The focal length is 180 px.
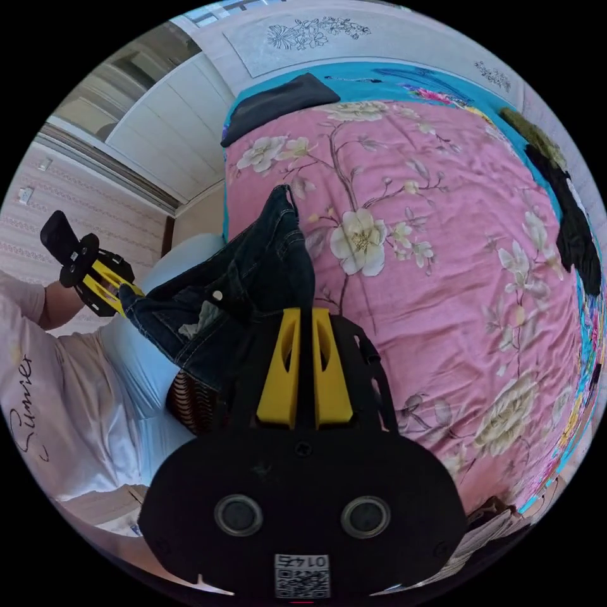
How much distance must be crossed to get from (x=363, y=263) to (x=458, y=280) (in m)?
0.150

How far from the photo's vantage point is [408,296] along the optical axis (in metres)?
0.218

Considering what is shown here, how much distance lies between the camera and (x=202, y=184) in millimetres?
1090

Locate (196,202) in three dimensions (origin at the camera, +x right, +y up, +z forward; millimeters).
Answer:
(-942, 936, 1197)

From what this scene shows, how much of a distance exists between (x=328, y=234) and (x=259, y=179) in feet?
0.676

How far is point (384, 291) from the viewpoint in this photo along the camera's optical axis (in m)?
0.227

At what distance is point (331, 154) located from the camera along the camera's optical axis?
0.256 m

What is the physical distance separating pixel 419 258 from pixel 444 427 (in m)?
0.261

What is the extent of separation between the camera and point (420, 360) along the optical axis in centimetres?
21.1

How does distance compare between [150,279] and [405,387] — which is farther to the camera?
[150,279]

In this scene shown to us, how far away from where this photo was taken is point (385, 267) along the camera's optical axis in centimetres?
22.7

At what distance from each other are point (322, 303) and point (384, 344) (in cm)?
10.3

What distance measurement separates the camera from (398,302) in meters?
0.222

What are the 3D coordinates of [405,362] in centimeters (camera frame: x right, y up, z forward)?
(13.9, -7.2, 21.5)

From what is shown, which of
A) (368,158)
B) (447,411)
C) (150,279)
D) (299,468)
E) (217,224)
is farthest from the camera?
(217,224)

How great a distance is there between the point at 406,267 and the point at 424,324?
0.272 ft

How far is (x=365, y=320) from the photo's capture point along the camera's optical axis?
23.2 centimetres

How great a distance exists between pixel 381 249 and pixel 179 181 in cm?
161.2

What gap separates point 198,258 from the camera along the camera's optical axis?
1.068 feet

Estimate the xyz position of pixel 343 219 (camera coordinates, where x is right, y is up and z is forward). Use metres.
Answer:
(0.058, 0.138, 0.245)

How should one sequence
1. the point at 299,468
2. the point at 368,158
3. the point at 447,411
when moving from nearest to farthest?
the point at 299,468 < the point at 447,411 < the point at 368,158

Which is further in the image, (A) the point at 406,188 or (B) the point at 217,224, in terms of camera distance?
(B) the point at 217,224

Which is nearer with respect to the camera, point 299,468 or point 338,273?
point 299,468
